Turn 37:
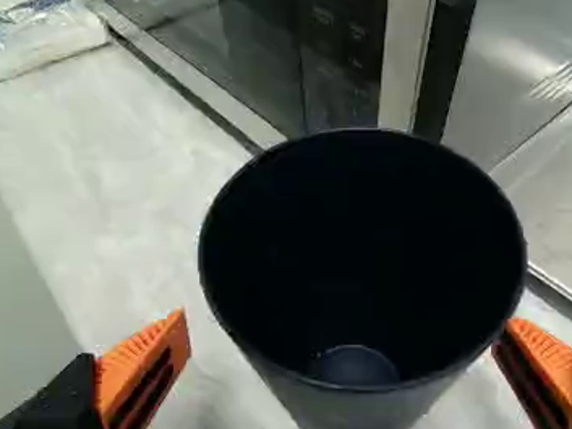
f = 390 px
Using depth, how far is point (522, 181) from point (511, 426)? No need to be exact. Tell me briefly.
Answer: Straight line: 21 centimeters.
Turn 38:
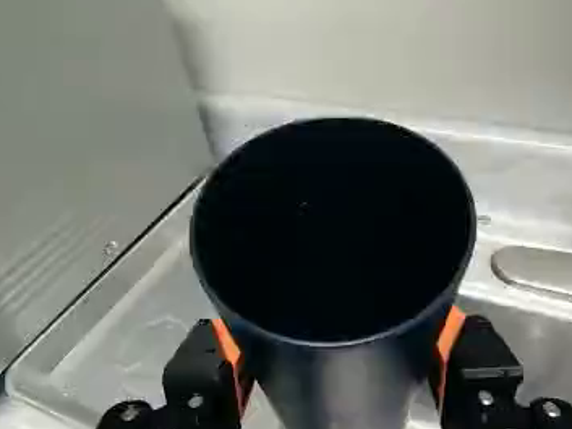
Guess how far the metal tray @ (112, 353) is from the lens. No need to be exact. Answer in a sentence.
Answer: It's roughly 36 centimeters from the lens.
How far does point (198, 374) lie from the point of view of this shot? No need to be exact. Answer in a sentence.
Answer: The depth is 13 centimeters.
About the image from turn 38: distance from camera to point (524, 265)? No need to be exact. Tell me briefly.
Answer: Somewhere near 35 centimeters.
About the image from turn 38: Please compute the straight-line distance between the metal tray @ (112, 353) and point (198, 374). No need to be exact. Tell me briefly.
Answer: About 27 centimeters, straight-line.
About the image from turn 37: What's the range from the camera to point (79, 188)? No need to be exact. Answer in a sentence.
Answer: The depth is 40 centimeters.
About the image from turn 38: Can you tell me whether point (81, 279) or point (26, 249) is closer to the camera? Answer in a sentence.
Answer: Point (26, 249) is closer.
